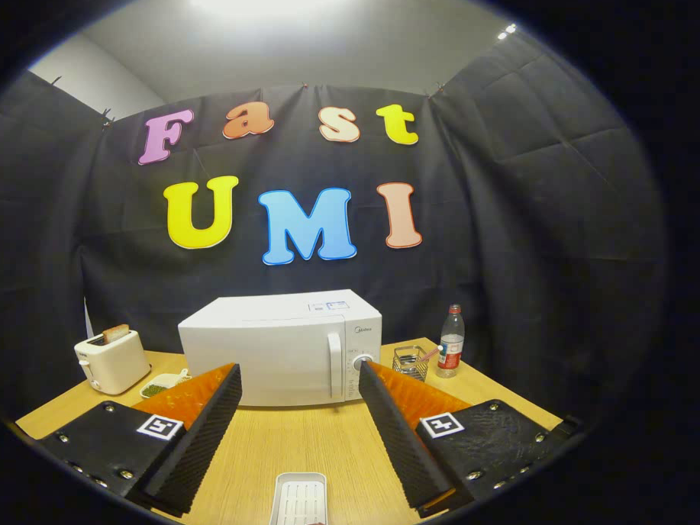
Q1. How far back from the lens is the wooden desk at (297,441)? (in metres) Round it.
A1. 0.33m

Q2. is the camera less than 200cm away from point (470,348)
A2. yes

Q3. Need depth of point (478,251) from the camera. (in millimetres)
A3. 912mm

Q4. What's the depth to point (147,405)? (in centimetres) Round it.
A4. 6cm

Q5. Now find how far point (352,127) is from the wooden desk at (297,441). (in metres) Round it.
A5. 1.21m

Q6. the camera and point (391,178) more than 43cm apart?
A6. yes

